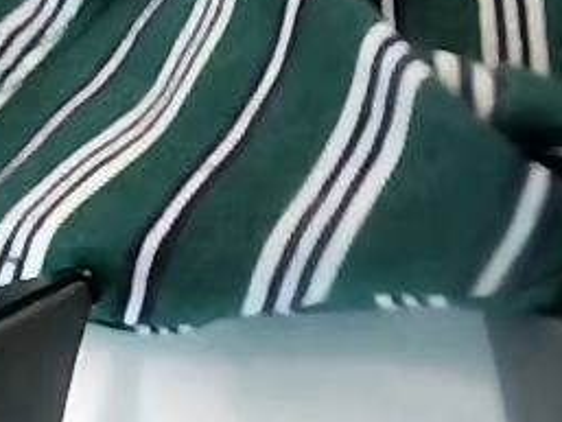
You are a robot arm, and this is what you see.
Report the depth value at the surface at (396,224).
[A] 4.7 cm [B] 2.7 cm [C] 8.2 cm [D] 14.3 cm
C
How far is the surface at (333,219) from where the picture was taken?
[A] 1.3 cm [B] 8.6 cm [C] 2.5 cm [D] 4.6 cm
B
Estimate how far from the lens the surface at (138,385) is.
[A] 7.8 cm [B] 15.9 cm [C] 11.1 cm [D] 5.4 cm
C
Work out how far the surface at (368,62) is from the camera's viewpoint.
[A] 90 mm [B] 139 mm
A
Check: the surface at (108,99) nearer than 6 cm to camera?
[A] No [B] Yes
A
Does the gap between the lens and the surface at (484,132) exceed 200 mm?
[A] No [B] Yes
A
